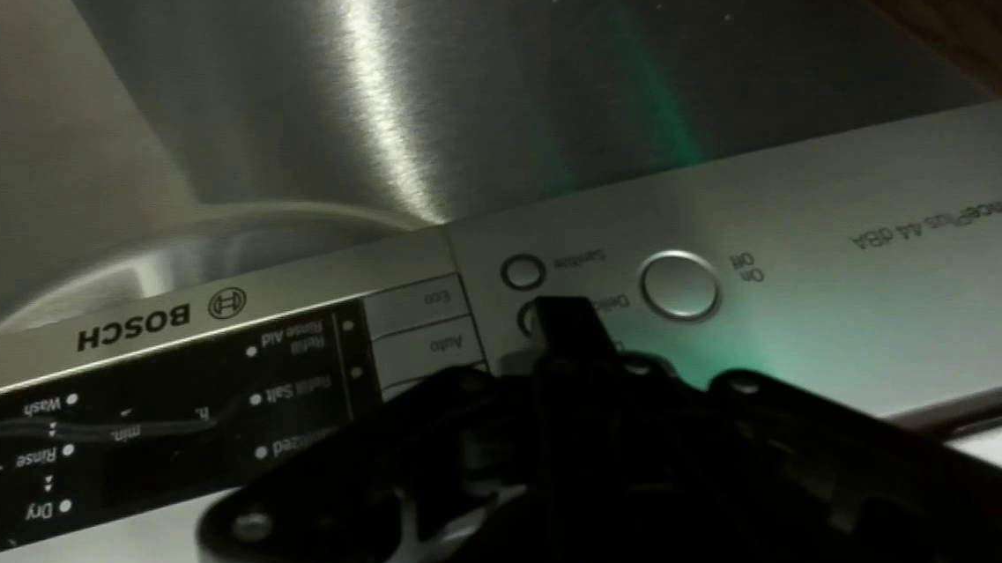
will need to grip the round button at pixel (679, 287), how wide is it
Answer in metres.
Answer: 0.022 metres.
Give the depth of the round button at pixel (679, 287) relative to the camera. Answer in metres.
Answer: 0.184 metres.
